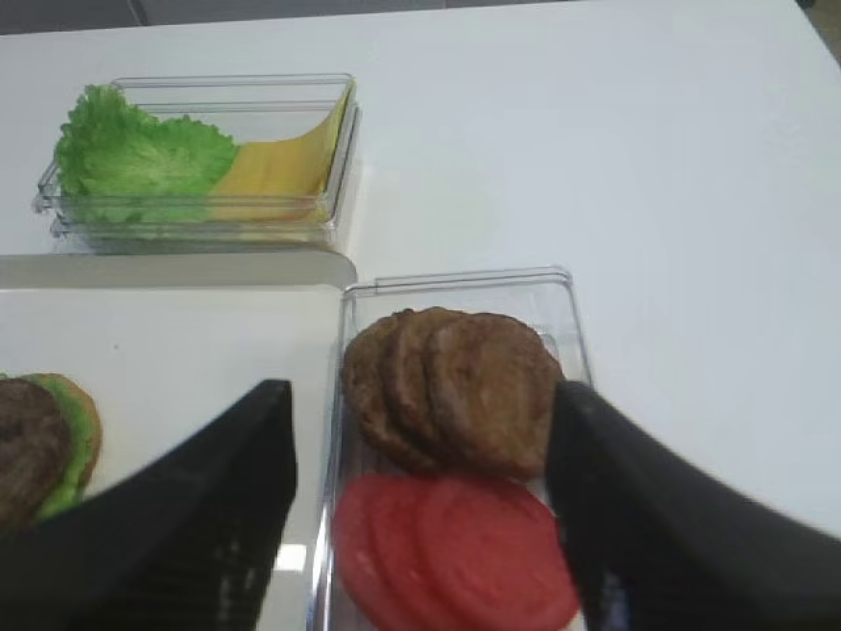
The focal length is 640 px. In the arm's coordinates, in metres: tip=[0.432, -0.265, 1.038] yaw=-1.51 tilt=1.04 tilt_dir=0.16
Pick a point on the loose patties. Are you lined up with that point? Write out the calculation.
Loose patties: pixel (454, 387)
Going straight down, the gripper lands at: (493, 617)
Error right in the picture ~ -0.012 m
Error up in the picture ~ 0.098 m
Picture right, in the arm's axes = (cos(yaw), sin(yaw)) = (cos(-1.51), sin(-1.51)) = (0.061, -0.998)
Picture up, in the arm's axes = (-sin(yaw), cos(yaw)) = (0.998, 0.061)
Move = error right * picture right + error up * picture up = -0.012 * (0.061, -0.998) + 0.098 * (0.998, 0.061) = (0.097, 0.018) m
New position = tip + move = (0.432, -0.265) + (0.097, 0.018) = (0.529, -0.247) m
Distance to move = sqrt(0.097**2 + 0.018**2) = 0.099 m
Lined up (within 0.02 m)? 0.099 >= 0.02, so no
